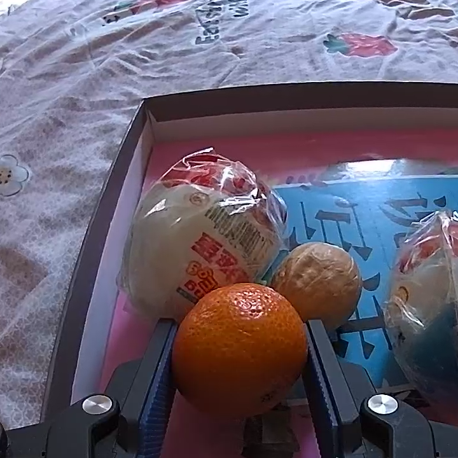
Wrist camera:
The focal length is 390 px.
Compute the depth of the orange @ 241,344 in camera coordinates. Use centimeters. About 9.4 centimeters.
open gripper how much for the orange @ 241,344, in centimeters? About 3.4 centimeters.
